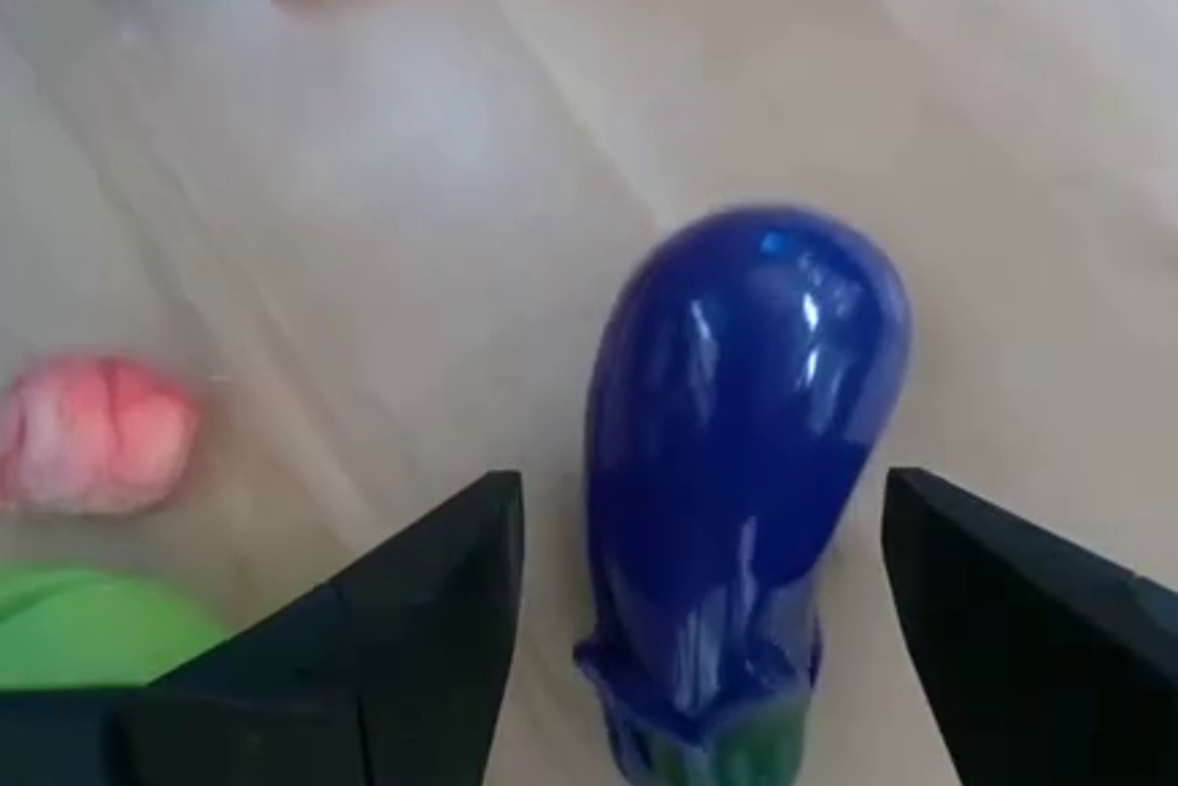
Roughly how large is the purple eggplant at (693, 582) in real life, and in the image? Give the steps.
Actual span: about 7.0 cm
Opposite edges: (639, 784), (793, 210)
Span in pixels = sqrt((793 - 639)^2 + (784 - 210)^2) = 594 px
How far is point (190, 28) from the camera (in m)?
0.14
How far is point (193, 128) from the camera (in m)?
0.14
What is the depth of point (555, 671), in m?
0.12
